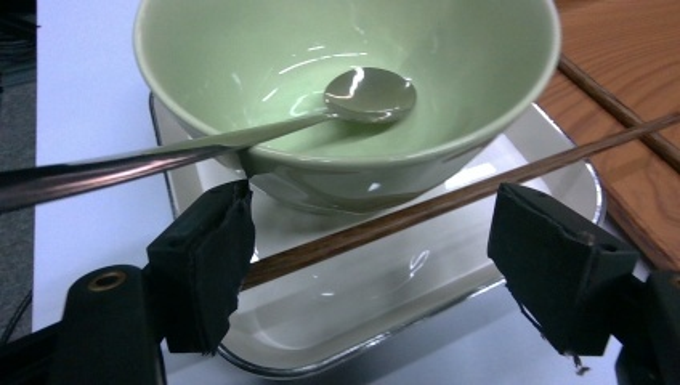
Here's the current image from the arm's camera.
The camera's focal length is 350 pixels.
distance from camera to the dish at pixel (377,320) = 11.9 cm
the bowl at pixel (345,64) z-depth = 16.4 cm
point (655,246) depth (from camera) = 12.4 cm
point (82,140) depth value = 16.2 cm
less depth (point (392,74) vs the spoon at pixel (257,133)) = the spoon at pixel (257,133)
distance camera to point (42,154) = 15.8 cm
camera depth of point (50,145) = 16.0 cm
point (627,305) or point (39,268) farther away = point (39,268)
